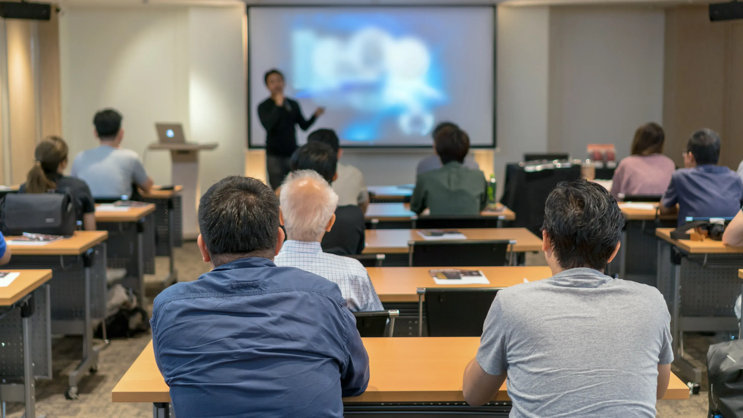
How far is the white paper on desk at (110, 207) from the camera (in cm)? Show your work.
Edges: (95, 207), (129, 207)
True size ≈ 23.3 cm
Size in the image = 129 - 95 = 34 px
Focal length ≈ 700 px
Distance from the camera = focal length * true size / size in the image = 700 * 23.3 / 34 = 479.7 cm
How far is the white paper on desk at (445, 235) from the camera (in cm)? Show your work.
Edges: (419, 234), (464, 234)
True size ≈ 23.6 cm
Size in the image = 464 - 419 = 45 px
Distance from the camera = focal length * true size / size in the image = 700 * 23.6 / 45 = 367.1 cm
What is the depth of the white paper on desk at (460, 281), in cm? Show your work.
Edges: (432, 277), (486, 277)
True size ≈ 22.0 cm
Size in the image = 486 - 432 = 54 px
Distance from the camera = focal length * true size / size in the image = 700 * 22.0 / 54 = 285.2 cm
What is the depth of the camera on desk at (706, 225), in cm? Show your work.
Edges: (670, 232), (724, 232)
True size ≈ 28.3 cm
Size in the image = 724 - 670 = 54 px
Distance from the camera = focal length * true size / size in the image = 700 * 28.3 / 54 = 366.9 cm
